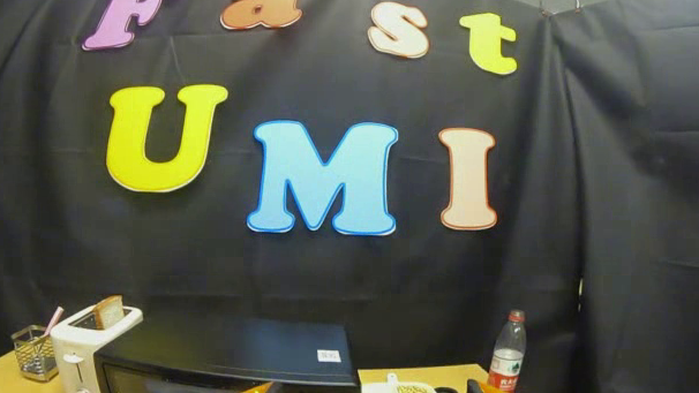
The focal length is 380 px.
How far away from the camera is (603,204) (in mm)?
777

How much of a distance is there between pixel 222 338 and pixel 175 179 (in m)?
0.507

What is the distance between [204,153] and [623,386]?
113.6 centimetres

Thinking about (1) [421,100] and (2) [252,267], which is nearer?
(2) [252,267]

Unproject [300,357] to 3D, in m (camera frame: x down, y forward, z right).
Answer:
(0.220, 0.414, -0.063)

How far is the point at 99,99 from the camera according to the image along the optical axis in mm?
821

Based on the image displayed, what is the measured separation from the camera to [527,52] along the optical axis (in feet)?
3.524

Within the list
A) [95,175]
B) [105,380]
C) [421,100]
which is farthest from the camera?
[421,100]

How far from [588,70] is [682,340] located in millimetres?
885

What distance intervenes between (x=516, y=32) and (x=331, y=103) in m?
0.722

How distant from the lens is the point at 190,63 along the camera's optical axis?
884mm

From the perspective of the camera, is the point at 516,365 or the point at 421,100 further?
the point at 421,100

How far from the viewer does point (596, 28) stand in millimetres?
896

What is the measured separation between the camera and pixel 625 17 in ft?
2.588

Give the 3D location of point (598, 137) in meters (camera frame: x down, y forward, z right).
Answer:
(-0.204, 0.843, 0.651)

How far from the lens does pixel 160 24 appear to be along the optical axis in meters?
0.892

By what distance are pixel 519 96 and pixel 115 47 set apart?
1.199m

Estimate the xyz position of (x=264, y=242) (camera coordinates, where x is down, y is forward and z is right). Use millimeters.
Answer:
(115, 832, -192)

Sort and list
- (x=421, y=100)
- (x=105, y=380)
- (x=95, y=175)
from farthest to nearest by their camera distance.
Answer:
(x=421, y=100) > (x=95, y=175) > (x=105, y=380)

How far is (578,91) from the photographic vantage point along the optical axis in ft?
3.073

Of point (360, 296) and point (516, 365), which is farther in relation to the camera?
point (360, 296)

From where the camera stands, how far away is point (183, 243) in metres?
0.798

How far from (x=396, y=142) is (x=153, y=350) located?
75.0 cm
